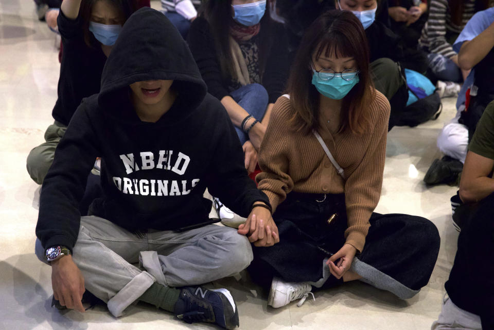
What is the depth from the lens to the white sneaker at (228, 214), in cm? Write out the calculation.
Edge pixels: (213, 198), (245, 221)
Physical size parallel to the image plane: about 16.5 cm
Apparent size = sqrt((245 - 213)^2 + (221 - 198)^2) = 39 px
Focal length: about 580 px
Depth = focal length * physical size / apparent size = 580 * 16.5 / 39 = 245.4 cm
